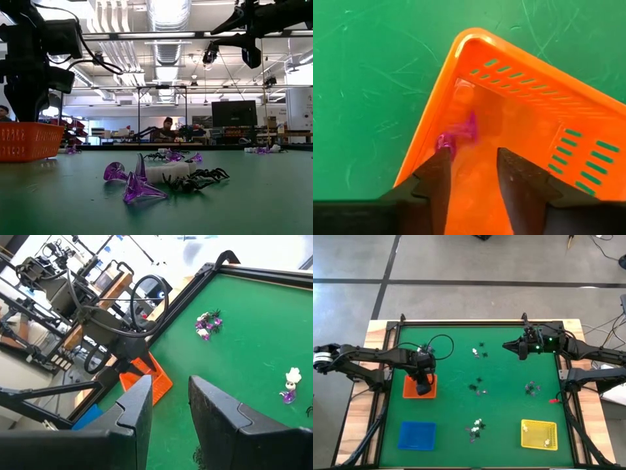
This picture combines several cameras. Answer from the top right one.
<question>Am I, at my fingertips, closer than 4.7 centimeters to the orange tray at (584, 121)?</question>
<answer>No</answer>
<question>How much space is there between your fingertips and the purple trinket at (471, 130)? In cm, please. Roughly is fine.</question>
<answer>4</answer>
